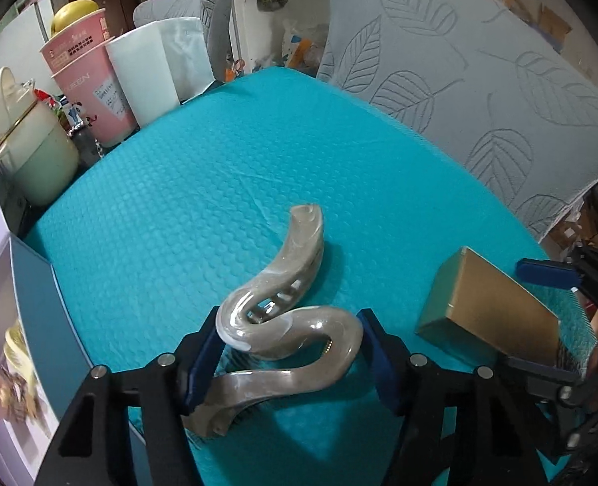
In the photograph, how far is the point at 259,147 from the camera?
0.186 metres

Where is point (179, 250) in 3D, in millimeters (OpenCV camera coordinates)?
(-77, 5, 145)

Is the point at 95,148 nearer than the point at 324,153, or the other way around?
the point at 324,153

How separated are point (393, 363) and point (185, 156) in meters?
0.205

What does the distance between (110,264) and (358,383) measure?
179mm

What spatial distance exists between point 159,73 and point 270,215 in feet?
0.708

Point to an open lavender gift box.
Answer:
(23, 336)

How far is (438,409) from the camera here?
5.0 cm

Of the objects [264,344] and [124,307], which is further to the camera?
[124,307]

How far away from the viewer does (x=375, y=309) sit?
129 mm

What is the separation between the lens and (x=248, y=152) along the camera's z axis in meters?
0.184

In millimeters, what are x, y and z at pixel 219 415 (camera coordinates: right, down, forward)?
(-33, 73, 81)

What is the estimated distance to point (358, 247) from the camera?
147 millimetres

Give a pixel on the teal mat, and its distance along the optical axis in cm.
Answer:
(227, 185), 16.9 cm

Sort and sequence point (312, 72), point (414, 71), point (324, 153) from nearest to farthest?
point (324, 153)
point (414, 71)
point (312, 72)

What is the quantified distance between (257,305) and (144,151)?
193 mm

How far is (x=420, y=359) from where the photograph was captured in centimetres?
7.4

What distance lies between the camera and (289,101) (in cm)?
21.9

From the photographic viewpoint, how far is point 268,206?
0.525 ft
